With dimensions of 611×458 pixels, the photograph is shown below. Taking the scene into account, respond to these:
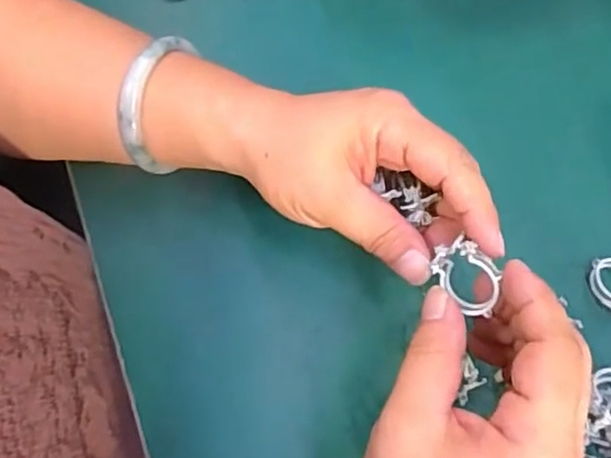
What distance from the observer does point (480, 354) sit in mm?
274

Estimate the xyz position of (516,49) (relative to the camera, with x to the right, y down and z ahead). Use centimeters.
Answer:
(13.4, -11.3, 37.2)

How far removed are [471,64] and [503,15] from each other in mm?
45

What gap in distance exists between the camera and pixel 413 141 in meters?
0.243

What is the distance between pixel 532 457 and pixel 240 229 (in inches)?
7.23

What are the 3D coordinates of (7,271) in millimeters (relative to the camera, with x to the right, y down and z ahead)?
(-113, 15, 239)

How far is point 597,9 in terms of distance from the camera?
390 mm

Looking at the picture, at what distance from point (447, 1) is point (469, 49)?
0.036 m

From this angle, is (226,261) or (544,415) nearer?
(544,415)

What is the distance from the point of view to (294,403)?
0.321 metres

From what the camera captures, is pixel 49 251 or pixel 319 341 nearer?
pixel 49 251

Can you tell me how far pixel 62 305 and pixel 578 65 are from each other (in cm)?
32.7

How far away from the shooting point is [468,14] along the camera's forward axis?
373 mm

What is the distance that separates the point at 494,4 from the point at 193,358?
28.0 cm

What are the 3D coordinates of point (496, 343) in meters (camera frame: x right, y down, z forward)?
(0.082, 0.048, 0.268)

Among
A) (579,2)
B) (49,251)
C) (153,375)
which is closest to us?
(49,251)

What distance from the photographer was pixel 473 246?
0.808 ft

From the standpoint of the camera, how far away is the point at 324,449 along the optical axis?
1.044 feet

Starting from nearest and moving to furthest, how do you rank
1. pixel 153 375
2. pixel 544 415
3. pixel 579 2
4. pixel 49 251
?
pixel 544 415
pixel 49 251
pixel 153 375
pixel 579 2

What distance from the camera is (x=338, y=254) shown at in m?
0.337

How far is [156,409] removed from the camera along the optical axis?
0.315 m

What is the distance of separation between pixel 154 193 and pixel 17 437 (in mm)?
142
